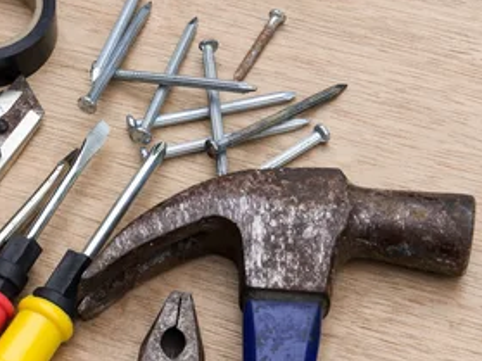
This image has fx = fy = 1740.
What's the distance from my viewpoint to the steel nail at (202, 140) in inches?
It's roughly 24.1 in from the lens.
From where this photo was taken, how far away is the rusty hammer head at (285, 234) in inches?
Depth: 22.3 in.
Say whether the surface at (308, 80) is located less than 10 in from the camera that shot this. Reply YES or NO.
NO
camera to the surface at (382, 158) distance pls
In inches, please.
It's roughly 24.1 in from the lens.
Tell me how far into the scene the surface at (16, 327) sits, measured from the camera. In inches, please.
Approximately 21.9 in.
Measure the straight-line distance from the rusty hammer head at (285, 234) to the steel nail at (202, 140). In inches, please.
It comes to 2.4 in.
